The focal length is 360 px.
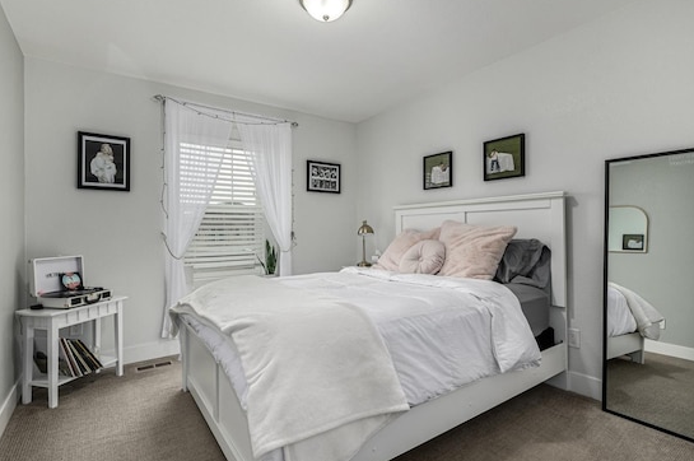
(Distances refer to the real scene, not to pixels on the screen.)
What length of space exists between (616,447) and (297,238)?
3127mm

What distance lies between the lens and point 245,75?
3.20 metres

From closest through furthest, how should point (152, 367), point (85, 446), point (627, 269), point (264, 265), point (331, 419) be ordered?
point (331, 419) → point (85, 446) → point (627, 269) → point (152, 367) → point (264, 265)

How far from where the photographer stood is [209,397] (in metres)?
2.01

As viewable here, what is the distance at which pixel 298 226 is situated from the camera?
412 cm

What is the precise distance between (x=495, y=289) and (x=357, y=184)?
2.71 metres

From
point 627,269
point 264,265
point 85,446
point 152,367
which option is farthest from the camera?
point 264,265

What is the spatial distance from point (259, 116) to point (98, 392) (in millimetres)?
2815

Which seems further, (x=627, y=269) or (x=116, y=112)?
(x=116, y=112)

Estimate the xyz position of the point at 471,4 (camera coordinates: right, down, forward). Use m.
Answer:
(0.77, -1.40, 2.26)

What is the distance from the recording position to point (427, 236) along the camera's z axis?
322 cm

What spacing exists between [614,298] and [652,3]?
1816mm

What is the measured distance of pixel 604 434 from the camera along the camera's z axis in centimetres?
204

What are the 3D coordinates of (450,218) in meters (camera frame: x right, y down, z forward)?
(0.95, -0.11, 3.36)

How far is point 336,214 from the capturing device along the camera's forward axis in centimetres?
445

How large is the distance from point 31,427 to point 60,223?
1536 mm

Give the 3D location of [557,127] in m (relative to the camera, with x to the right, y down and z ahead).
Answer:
(1.54, -0.75, 2.69)

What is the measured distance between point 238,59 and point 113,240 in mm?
1869

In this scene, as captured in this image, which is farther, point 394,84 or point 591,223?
point 394,84

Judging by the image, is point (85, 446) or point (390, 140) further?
point (390, 140)

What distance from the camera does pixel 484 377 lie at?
6.40ft

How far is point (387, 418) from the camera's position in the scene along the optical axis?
1445 mm

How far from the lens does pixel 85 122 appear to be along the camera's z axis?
2.98 metres
